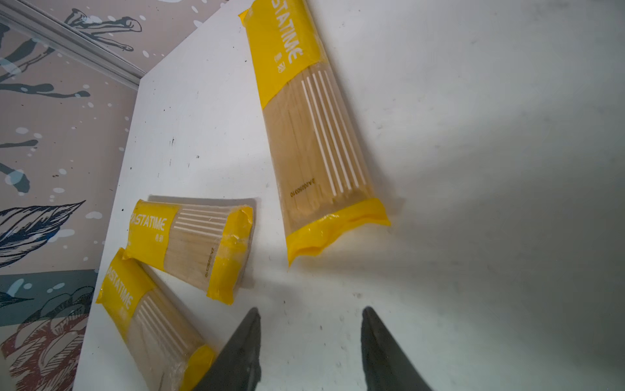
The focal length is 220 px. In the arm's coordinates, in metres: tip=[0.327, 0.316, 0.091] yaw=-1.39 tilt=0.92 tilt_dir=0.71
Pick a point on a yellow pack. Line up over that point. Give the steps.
Yellow pack: pixel (187, 239)
Going straight down, the gripper lands at: (370, 295)
Offset right in the image ~ -0.204 m
Offset up in the image ~ 0.046 m
Image right, in the arm's axes = (cos(yaw), sin(yaw)) = (cos(-1.39), sin(-1.39)) = (0.180, -0.984)
Image up, in the arm's axes = (-sin(yaw), cos(yaw)) = (0.984, 0.180)
Move = offset right * image right + offset up * image up = -0.204 * (0.180, -0.984) + 0.046 * (0.984, 0.180) = (0.009, 0.209) m
Goal = tip + move = (0.327, 0.316) + (0.009, 0.209) = (0.336, 0.525) m
Length of the move = sqrt(0.009**2 + 0.209**2) = 0.209 m
Lined up already (within 0.02 m)? 0.209 >= 0.02, so no
